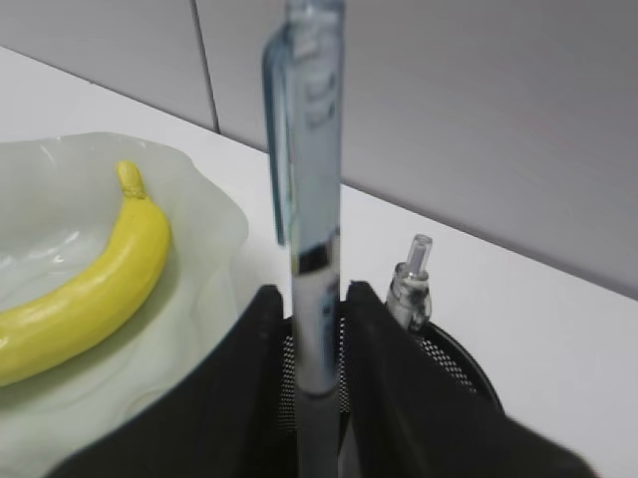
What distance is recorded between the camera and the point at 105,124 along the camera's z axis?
14.85 inches

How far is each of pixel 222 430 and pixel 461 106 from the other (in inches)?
8.67

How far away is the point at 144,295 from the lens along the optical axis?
0.247 metres

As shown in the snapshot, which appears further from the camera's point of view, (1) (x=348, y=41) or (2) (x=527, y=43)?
(1) (x=348, y=41)

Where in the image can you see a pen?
(309, 199)

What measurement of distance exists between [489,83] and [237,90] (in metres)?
0.170

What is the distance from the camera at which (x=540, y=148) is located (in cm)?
24.2

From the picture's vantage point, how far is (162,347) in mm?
241

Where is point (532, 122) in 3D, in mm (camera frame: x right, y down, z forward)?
(101, -47, 235)

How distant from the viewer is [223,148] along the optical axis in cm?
35.7

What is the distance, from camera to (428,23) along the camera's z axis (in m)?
0.229

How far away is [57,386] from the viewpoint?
0.748 ft

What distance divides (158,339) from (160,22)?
20.9 cm

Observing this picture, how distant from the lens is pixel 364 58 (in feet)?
0.854

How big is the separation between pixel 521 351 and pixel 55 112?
370 millimetres

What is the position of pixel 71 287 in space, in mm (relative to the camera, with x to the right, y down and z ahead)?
(-119, 32, 235)

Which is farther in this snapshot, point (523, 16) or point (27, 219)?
point (27, 219)

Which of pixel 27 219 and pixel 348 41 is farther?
pixel 27 219
